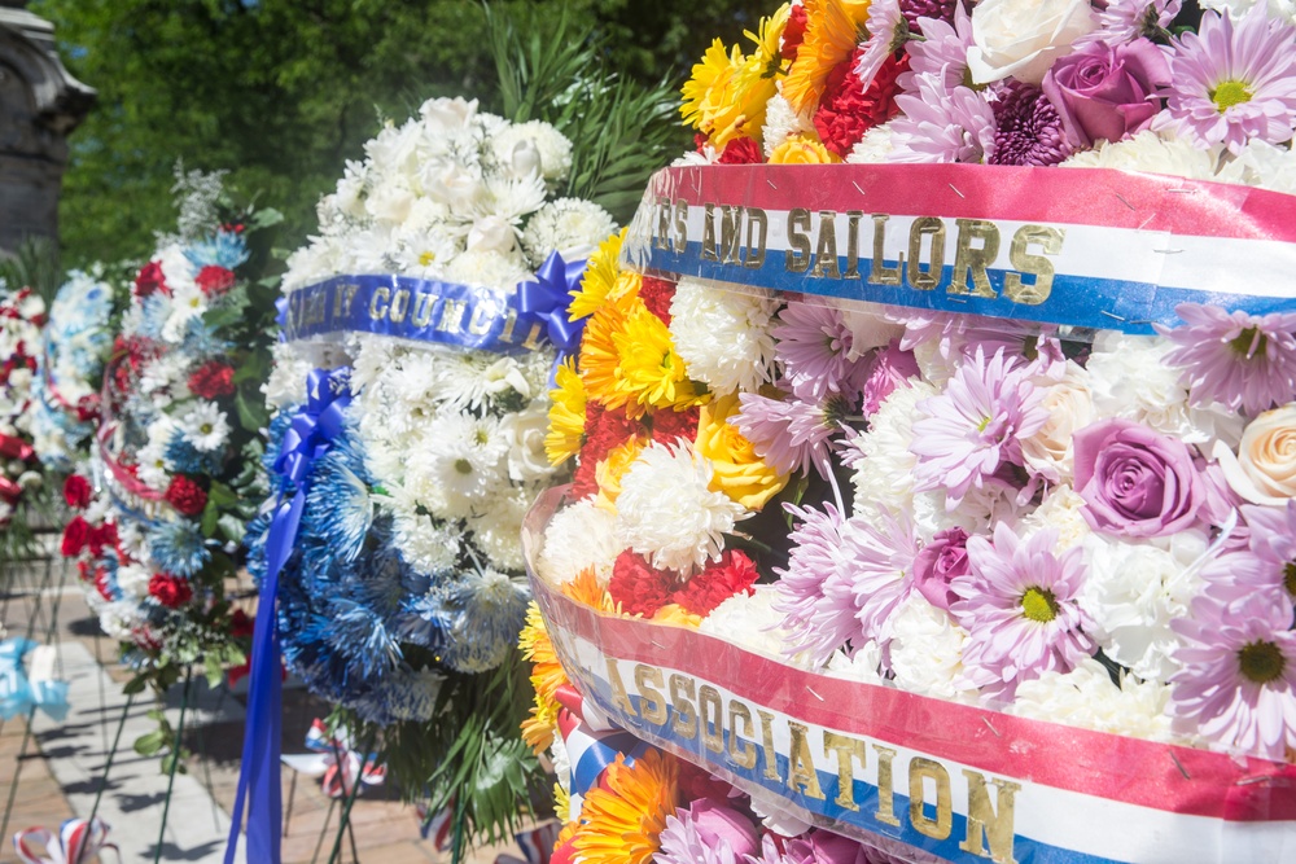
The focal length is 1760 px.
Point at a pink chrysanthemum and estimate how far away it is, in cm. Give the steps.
Location: (1020, 610)
Opposite edges: (1011, 697), (1027, 539)
Size in the image = sqrt((1027 - 1011)^2 + (697 - 539)^2) = 159 px
Real size: about 7.3 cm
Distance = focal length * real size / size in the image = 1760 * 7.3 / 159 = 80.8 cm
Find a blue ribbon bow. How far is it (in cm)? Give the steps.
Location: (555, 303)
Opposite edges: (550, 253), (551, 381)
Size in the image = sqrt((551 - 550)^2 + (381 - 253)^2) = 128 px
Real size: about 10.7 cm
Distance = focal length * real size / size in the image = 1760 * 10.7 / 128 = 147.1 cm
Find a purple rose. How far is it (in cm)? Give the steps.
Location: (1107, 90)
Opposite edges: (1058, 109), (1168, 66)
Size in the image = sqrt((1168 - 1058)^2 + (109 - 66)^2) = 118 px
Real size: about 5.7 cm
Distance = focal length * real size / size in the image = 1760 * 5.7 / 118 = 85.0 cm
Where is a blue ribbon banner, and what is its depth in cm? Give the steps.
Location: (439, 310)
Opposite edges: (279, 310), (579, 325)
Size in the image = sqrt((579 - 279)^2 + (325 - 310)^2) = 300 px
Real size: about 25.5 cm
Distance = focal length * real size / size in the image = 1760 * 25.5 / 300 = 149.6 cm
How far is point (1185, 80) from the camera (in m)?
0.822
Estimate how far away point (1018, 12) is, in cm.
87.7
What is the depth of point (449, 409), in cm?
146.3
